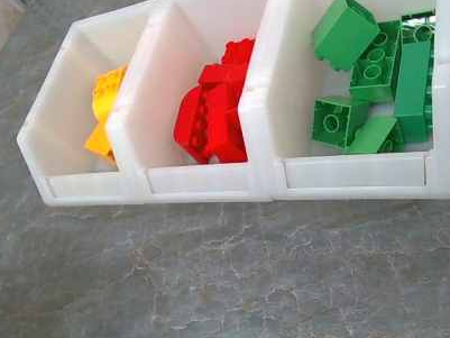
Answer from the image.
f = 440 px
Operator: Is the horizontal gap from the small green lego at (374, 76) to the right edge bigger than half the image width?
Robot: no
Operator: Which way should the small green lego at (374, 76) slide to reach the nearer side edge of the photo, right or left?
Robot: right
